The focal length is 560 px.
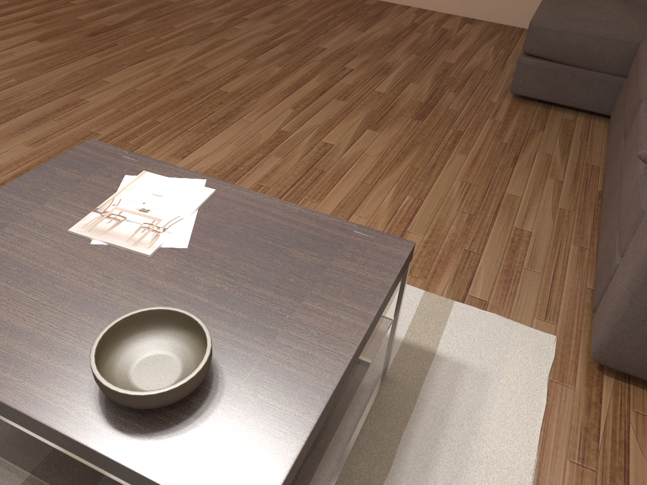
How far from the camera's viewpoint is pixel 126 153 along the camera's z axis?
1.76m

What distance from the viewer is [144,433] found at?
3.26 ft

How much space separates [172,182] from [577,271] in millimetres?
1700

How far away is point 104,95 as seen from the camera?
3396 mm

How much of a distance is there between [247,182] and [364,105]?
119 centimetres

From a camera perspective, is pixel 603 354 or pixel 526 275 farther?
pixel 526 275

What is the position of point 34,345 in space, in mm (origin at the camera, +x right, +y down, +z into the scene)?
(-584, 208, 1132)

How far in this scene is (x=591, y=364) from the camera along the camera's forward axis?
76.8 inches

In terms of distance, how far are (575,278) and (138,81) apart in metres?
2.83

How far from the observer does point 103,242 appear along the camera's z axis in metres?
1.40

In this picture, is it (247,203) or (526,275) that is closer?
(247,203)

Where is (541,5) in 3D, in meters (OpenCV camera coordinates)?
(1.45, -1.58, 3.74)

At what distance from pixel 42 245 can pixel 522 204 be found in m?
2.17

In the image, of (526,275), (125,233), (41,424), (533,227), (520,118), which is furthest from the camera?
(520,118)

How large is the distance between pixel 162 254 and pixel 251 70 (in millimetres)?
2786

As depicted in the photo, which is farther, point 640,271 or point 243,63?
point 243,63

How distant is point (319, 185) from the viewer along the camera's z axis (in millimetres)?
2752

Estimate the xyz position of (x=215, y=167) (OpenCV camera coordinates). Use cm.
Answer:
(-54, -38, 282)

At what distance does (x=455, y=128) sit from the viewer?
339cm

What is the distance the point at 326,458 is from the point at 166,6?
4.50 metres

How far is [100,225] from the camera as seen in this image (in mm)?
1451

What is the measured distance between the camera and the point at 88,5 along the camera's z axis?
479cm

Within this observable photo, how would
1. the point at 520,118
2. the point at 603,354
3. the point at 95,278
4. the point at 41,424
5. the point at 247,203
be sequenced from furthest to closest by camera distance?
the point at 520,118 → the point at 603,354 → the point at 247,203 → the point at 95,278 → the point at 41,424
